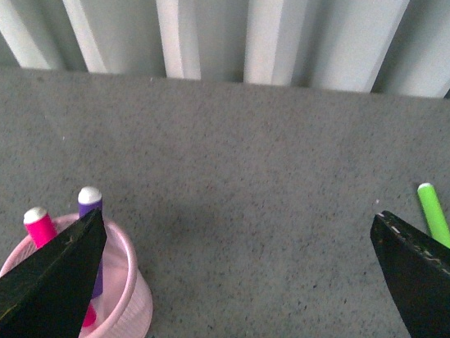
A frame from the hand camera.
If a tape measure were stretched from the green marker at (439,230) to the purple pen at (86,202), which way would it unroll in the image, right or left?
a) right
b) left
b) left

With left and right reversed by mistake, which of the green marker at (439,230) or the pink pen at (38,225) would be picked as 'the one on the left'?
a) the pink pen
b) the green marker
b) the green marker

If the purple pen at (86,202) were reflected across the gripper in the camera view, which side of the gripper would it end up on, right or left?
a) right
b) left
a) right

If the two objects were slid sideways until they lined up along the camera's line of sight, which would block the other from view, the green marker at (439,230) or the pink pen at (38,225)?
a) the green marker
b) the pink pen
b) the pink pen

